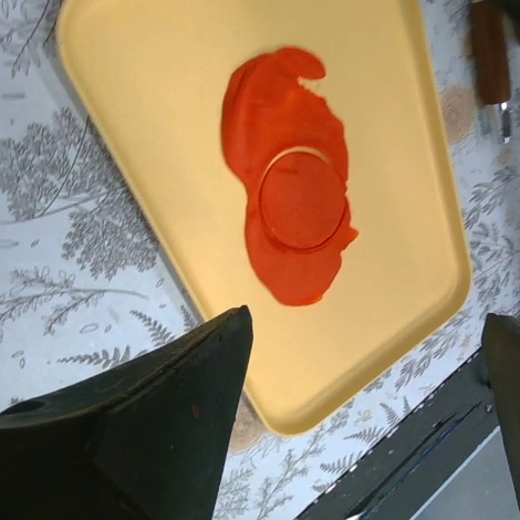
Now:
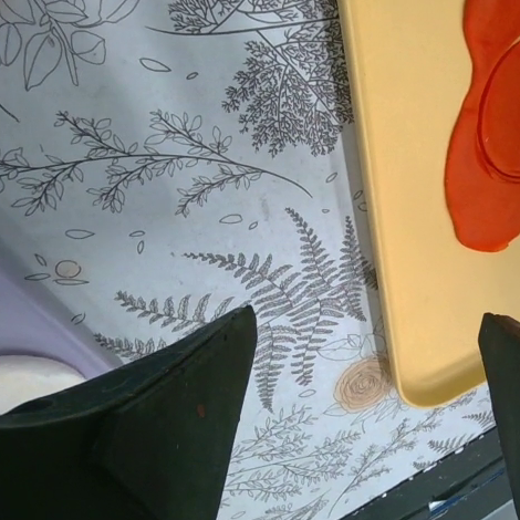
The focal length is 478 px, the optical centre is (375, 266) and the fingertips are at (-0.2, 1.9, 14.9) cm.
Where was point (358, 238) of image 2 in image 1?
[195, 319]
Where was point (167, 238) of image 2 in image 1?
[42, 352]
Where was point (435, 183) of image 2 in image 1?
[244, 268]
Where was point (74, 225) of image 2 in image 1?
out of view
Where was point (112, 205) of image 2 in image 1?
out of view
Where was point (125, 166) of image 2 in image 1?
out of view
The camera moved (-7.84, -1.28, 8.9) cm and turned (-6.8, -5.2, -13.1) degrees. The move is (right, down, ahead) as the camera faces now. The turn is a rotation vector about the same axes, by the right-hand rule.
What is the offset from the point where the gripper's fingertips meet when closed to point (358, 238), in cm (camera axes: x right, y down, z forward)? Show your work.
Match in image 1: (195, 319)
Lens distortion: small
Corrected for the turn = (195, 319) rotated by (6.8, 5.2, 13.1) degrees = (242, 226)
Shift in x = 242 - 358 = -116 px
Pixels from centre = 242 - 375 = -133 px
Depth = (focal length × move right - pixels from centre × move ahead) / shift = (478 × (-7.84) - (-133) × 8.9) / (-116) = (-3747.52 - (-1183.7)) / (-116) = -2563.82 / (-116) = 22.1 cm
Right of the camera = (x - centre x) × depth / focal length = (358 - 375) × 22.1 / 478 = -0.8 cm
Down from the camera = (y - centre y) × depth / focal length = (238 - 266) × 22.1 / 478 = -1.3 cm
From the fingertips = (right, down, depth) - fingertips = (-0.8, -1.3, 22.1) - (-0.2, 1.9, 14.9) = (-0.6, -3.2, 7.2) cm
Would the fingertips close on that exact spot? no
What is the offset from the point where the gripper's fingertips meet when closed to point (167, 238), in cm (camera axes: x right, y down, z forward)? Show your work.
Match in image 1: (42, 352)
Lens distortion: too large to triangulate
Depth ≈ 17.7 cm
Right of the camera = (x - centre x) × depth / focal length = (167 - 375) × 17.7 / 478 = -7.7 cm
Down from the camera = (y - centre y) × depth / focal length = (238 - 266) × 17.7 / 478 = -1.0 cm
From the fingertips = (right, down, depth) - fingertips = (-7.7, -1.0, 17.7) - (-0.2, 1.9, 14.9) = (-7.5, -2.9, 2.8) cm
Would the fingertips close on that exact spot? no
